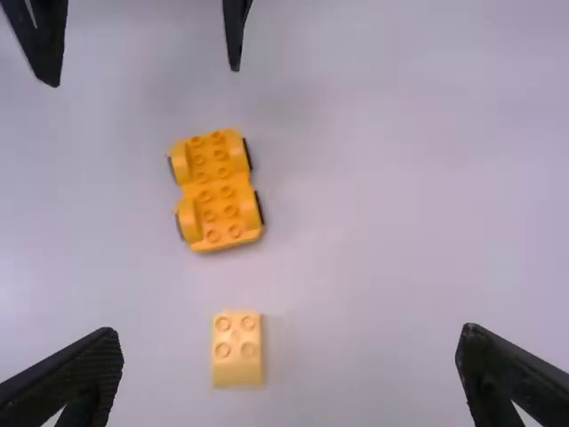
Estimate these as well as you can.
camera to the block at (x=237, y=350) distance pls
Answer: 220 millimeters
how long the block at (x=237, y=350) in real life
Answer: 46 millimeters
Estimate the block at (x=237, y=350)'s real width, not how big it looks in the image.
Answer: 33 millimeters
